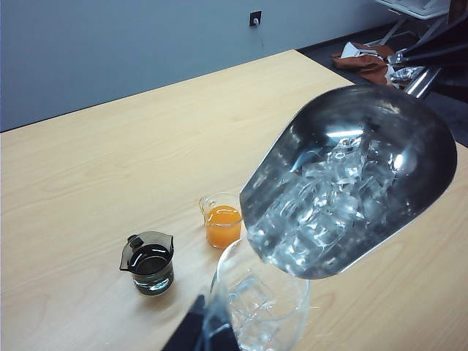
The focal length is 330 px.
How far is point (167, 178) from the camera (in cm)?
56.6
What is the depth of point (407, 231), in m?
0.514
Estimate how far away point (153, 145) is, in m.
0.626
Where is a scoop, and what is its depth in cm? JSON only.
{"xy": [384, 115], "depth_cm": 25.7}
